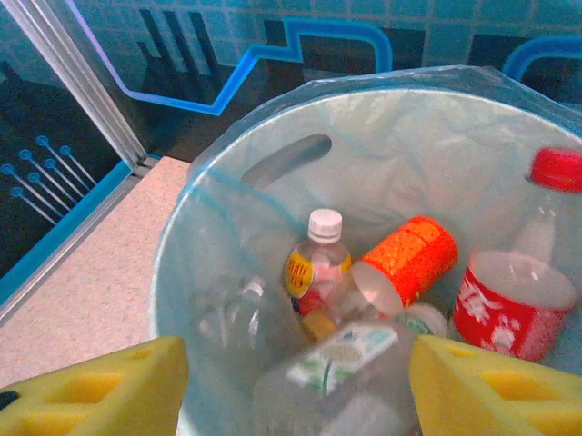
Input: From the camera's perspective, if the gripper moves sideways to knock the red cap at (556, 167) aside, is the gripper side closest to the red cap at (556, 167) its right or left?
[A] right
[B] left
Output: A
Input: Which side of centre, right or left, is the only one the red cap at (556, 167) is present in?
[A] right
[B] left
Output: A
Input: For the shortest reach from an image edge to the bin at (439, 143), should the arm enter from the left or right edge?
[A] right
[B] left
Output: A
